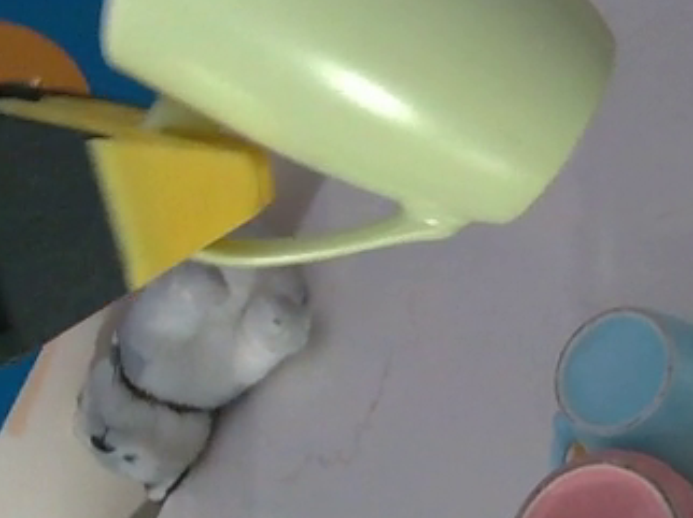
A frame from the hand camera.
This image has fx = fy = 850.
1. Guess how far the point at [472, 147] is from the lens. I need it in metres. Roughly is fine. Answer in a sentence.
Measured from the camera, the point at [472, 147] is 0.20 m away.
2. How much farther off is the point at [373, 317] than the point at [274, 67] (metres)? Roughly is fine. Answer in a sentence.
The range offset of the point at [373, 317] beyond the point at [274, 67] is 0.46 m.
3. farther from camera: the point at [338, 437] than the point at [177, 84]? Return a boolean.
True
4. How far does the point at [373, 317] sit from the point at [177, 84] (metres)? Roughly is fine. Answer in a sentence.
Taking depth into account, the point at [177, 84] and the point at [373, 317] are 0.47 m apart.
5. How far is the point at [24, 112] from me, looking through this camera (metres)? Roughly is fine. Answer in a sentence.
Judging by eye, the point at [24, 112] is 0.21 m from the camera.
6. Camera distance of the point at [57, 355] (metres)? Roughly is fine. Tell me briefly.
The depth of the point at [57, 355] is 0.76 m.
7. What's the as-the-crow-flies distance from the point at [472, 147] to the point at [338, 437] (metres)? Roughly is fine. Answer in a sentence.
A string stretched from the point at [472, 147] to the point at [338, 437] would measure 0.45 m.
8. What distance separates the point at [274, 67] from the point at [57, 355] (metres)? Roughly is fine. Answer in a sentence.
The point at [57, 355] lies at a distance from the point at [274, 67] of about 0.63 m.
